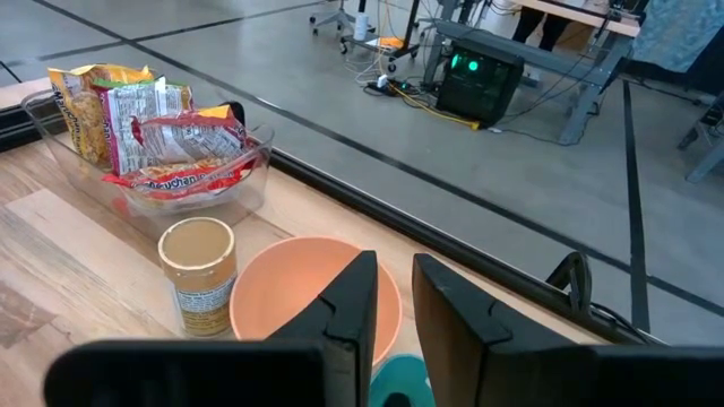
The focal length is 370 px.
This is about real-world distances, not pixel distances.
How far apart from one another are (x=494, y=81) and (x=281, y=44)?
2.003 metres

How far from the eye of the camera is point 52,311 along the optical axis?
1.145ft

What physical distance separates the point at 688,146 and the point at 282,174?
395.3cm

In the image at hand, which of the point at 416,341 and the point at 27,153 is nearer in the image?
the point at 416,341

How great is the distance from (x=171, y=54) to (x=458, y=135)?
7.741 ft

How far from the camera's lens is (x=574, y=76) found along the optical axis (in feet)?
8.382

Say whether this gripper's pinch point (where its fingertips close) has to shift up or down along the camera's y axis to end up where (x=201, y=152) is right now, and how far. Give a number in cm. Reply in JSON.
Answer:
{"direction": "up", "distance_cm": 7.9}

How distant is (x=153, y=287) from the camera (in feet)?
1.268

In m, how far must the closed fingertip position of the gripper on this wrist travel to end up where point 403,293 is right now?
0.341

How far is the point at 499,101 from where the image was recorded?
2.687 metres

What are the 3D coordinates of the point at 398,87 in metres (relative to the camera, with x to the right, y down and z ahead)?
(0.299, -0.983, 3.050)

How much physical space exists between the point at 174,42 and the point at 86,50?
648mm

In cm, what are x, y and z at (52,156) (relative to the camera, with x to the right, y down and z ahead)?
(-43.8, -7.0, 51.5)

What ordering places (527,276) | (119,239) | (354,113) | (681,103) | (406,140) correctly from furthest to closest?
1. (681,103)
2. (354,113)
3. (406,140)
4. (527,276)
5. (119,239)

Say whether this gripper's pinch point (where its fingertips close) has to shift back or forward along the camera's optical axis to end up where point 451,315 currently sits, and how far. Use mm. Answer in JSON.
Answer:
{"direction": "back", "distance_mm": 39}

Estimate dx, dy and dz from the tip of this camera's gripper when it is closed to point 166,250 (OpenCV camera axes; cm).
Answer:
(-16.7, 1.7, 18.3)

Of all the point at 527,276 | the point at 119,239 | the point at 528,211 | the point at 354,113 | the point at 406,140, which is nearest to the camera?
the point at 119,239

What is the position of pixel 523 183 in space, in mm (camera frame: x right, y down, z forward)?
(1004, -139, 2294)

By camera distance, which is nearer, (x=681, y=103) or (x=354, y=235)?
(x=354, y=235)

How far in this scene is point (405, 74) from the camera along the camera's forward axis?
3.330 metres

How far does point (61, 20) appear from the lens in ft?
10.258

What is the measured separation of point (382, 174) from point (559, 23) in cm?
201.8

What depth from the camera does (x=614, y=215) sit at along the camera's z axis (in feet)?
7.186

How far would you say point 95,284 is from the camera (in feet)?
1.240

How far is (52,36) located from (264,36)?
1.665 metres

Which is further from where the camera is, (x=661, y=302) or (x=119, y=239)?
(x=661, y=302)

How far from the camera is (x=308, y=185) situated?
0.558m
